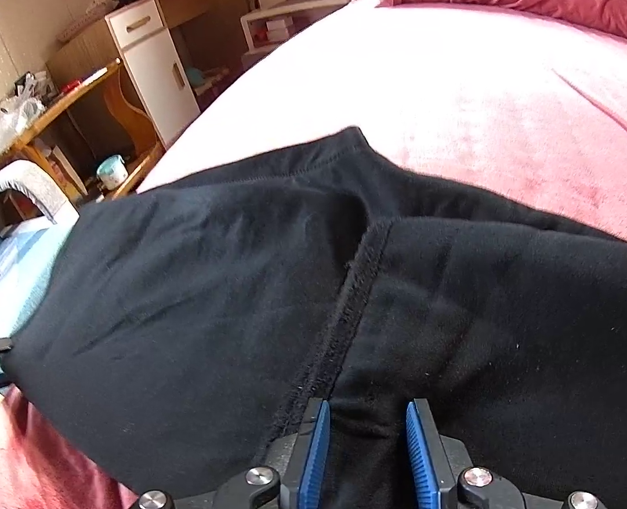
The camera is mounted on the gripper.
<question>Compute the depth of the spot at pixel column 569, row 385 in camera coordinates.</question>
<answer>9.4 centimetres</answer>
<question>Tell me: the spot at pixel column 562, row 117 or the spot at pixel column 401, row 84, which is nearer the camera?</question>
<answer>The spot at pixel column 562, row 117</answer>
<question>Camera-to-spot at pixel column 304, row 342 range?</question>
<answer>14.5 centimetres</answer>
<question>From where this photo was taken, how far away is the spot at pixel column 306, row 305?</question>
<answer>15.7 centimetres</answer>
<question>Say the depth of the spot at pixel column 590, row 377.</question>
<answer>9.2 centimetres</answer>
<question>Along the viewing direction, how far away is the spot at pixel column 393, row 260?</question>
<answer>13.9 centimetres</answer>
